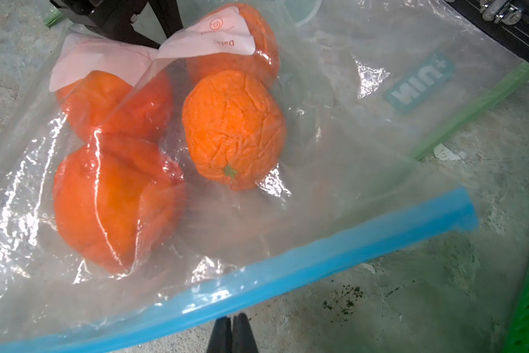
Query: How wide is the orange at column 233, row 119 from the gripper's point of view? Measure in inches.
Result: Around 2.3 in, I'd say.
